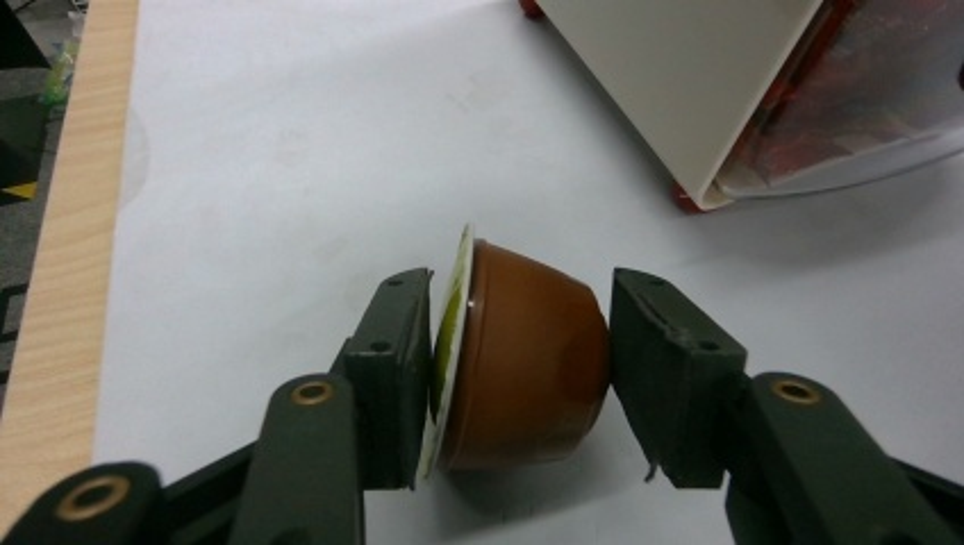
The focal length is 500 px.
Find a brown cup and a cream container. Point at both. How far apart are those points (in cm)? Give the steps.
Brown cup: pixel (524, 359), depth: about 8.3 cm
Cream container: pixel (683, 91), depth: about 12.9 cm
Difference in the image plane: about 7.7 cm
Depth difference = 12.9 - 8.3 = 4.6 cm
Total distance = sqrt(difference in the image plane^2 + depth difference^2) = sqrt(7.7^2 + 4.6^2) = 9.0 cm
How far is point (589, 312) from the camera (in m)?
0.095
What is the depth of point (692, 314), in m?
0.081
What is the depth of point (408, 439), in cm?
7.5
